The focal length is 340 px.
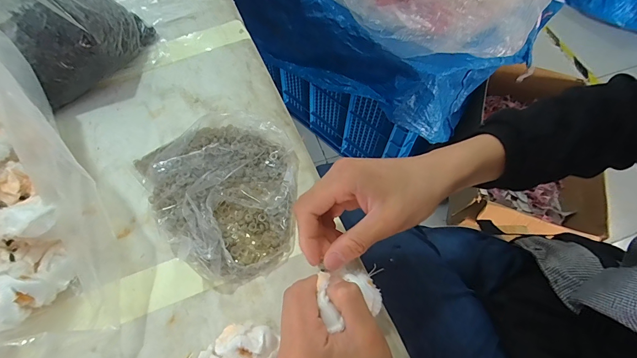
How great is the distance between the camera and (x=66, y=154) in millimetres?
287

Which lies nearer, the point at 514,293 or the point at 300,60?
the point at 514,293

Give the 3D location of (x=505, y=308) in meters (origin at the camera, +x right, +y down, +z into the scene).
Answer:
(0.223, 0.154, 0.400)

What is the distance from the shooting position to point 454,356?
38.6 centimetres

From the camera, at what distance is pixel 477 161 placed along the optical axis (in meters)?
0.289

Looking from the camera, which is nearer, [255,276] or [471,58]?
[255,276]

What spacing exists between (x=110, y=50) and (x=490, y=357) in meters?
0.577

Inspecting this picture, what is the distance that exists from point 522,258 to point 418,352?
20.3 cm

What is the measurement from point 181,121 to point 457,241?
41.9cm

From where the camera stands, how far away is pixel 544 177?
1.077 feet

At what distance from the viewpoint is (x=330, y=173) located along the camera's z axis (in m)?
0.262

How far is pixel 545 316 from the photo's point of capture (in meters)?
0.385

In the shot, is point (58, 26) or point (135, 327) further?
point (58, 26)

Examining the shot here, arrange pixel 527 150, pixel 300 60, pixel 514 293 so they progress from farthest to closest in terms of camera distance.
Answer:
pixel 300 60
pixel 514 293
pixel 527 150

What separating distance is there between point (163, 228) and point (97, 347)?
0.390 ft

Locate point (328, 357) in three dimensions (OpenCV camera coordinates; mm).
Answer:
(7, 123, 233)

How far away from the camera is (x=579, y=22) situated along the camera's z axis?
5.000 ft

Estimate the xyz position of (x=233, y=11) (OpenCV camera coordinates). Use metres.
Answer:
(-0.128, -0.253, 0.508)

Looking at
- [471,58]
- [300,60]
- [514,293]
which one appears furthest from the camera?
[300,60]

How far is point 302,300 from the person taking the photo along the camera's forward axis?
0.825 feet

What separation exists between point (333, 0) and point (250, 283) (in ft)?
2.231

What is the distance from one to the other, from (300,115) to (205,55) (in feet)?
2.480

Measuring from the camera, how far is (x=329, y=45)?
838 millimetres
